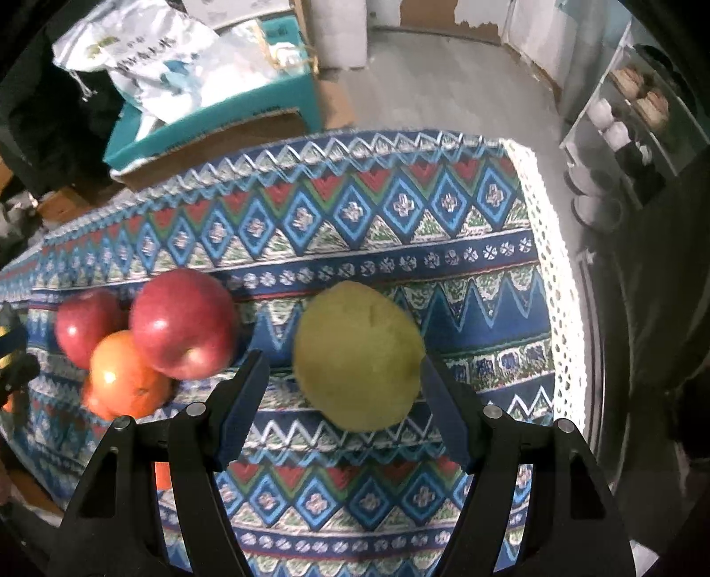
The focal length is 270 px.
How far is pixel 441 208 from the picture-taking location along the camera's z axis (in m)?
0.179

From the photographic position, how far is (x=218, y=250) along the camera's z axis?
0.644 feet

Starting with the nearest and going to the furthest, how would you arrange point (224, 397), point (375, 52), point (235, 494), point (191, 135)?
point (224, 397) → point (235, 494) → point (191, 135) → point (375, 52)

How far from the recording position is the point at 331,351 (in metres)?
0.117

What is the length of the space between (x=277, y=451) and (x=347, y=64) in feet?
3.611

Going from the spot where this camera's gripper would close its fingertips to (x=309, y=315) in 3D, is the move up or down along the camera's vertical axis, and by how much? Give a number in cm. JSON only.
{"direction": "up", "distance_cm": 2.3}

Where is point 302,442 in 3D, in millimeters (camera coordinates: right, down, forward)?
(-27, 103, 160)

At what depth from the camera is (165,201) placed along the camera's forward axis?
193 mm

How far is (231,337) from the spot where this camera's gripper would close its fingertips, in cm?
7.2

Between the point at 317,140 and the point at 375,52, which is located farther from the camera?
the point at 375,52

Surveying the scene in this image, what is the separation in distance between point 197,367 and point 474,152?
24.2 cm

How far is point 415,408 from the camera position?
153mm

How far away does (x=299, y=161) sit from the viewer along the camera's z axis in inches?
7.52

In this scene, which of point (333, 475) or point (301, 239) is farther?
point (301, 239)

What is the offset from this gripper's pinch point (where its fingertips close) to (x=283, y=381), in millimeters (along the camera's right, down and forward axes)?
(-42, 27, 45)

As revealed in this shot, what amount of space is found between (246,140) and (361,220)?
11.04 inches

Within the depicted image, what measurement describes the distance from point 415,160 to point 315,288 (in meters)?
0.118

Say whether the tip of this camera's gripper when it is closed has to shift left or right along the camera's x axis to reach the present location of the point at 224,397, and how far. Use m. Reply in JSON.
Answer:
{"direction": "left", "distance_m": 0.040}

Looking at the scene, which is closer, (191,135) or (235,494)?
(235,494)

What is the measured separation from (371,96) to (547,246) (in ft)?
2.697

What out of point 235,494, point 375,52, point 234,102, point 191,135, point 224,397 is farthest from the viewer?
point 375,52

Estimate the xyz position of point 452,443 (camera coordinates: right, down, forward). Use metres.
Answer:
(0.034, 0.049, 0.072)

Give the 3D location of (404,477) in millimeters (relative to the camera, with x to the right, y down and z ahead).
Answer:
(40, 124, 145)

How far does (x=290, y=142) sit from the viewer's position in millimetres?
195

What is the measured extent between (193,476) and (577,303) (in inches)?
8.79

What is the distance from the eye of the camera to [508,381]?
0.141m

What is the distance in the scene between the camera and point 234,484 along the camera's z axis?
152mm
